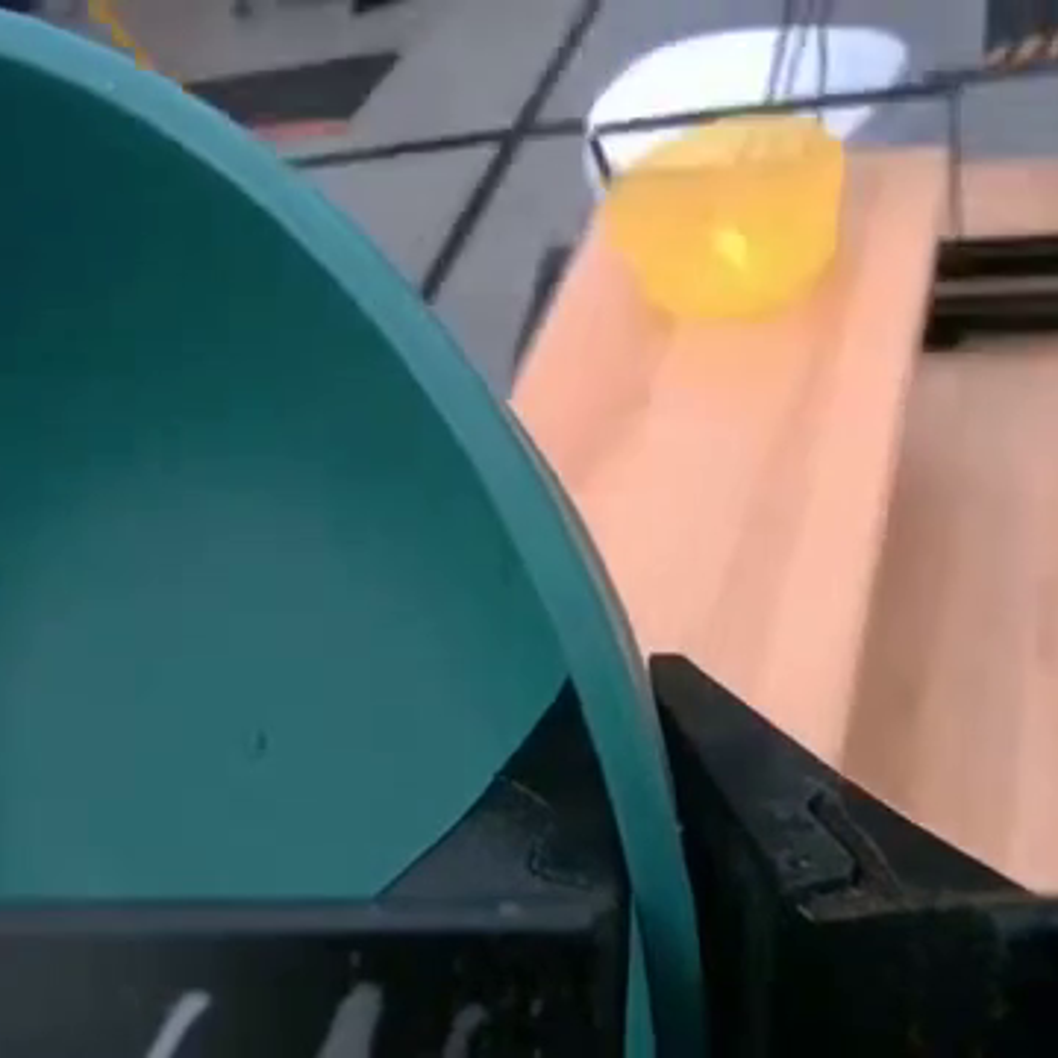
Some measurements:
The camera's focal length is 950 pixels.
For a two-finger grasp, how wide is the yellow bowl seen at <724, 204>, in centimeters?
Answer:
11.7
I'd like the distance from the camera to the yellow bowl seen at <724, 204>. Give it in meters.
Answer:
0.496
